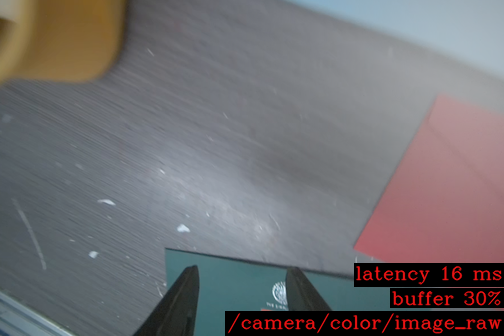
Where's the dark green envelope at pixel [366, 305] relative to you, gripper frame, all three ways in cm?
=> Right: 9.3 centimeters / down: 7.1 centimeters / forward: 2.7 centimeters
